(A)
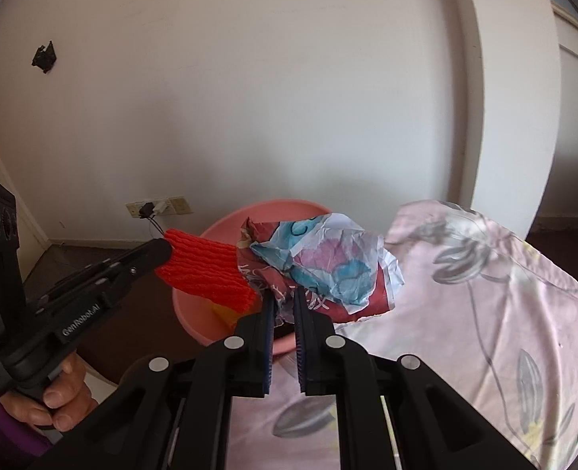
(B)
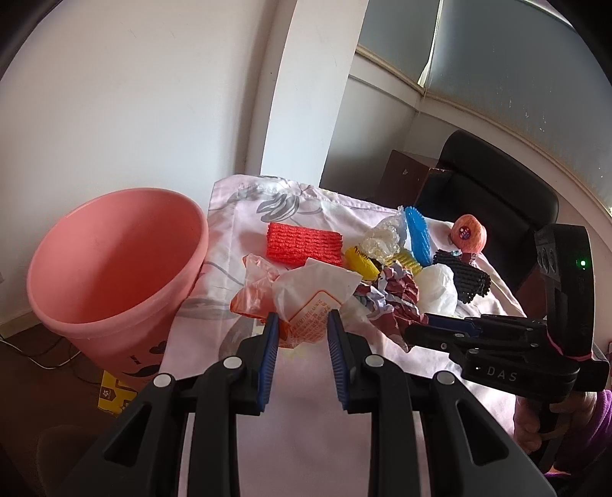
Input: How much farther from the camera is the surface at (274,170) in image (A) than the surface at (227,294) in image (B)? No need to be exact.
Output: 55 centimetres
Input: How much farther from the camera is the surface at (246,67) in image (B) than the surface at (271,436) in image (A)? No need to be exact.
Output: 36 centimetres
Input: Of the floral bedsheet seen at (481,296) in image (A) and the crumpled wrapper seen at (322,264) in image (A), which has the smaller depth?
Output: The crumpled wrapper
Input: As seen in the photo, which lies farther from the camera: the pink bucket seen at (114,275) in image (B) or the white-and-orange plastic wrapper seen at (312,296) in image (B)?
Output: The pink bucket
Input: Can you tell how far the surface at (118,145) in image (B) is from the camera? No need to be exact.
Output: Approx. 43 centimetres
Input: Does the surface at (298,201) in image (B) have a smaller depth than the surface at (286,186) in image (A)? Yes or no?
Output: Yes
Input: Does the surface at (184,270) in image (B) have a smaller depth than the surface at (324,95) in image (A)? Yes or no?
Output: Yes
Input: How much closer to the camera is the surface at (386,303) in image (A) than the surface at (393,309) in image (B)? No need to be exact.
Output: 5 centimetres
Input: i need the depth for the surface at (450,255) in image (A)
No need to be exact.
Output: Approx. 25 centimetres
